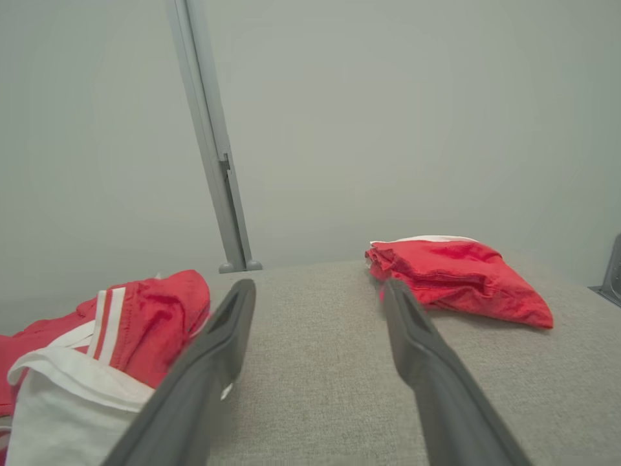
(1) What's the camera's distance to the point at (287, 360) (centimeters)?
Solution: Roughly 26.5 centimeters
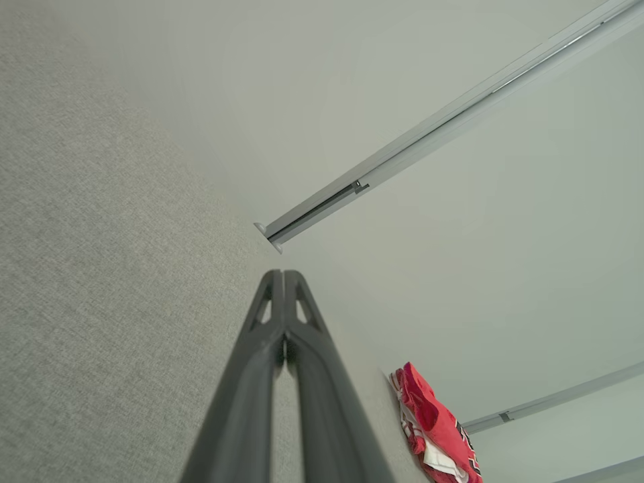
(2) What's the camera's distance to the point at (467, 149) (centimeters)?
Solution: Roughly 74.4 centimeters
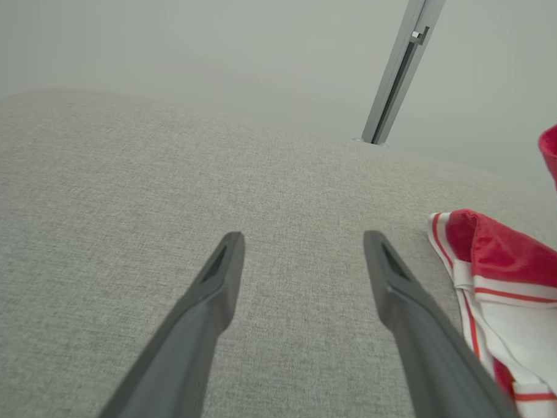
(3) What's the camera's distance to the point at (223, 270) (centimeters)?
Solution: Roughly 8.6 centimeters
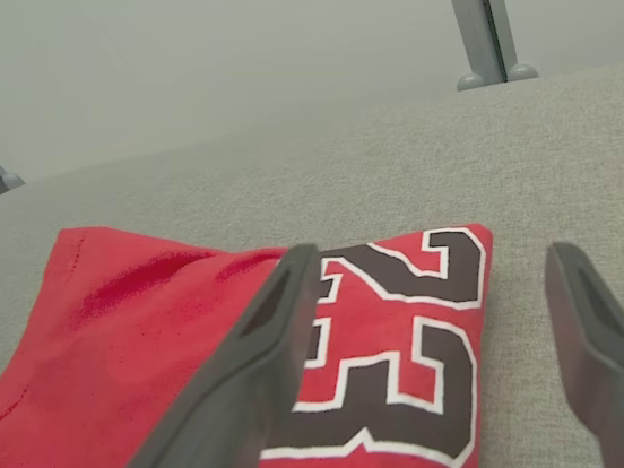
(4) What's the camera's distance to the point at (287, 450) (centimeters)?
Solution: Roughly 15.1 centimeters
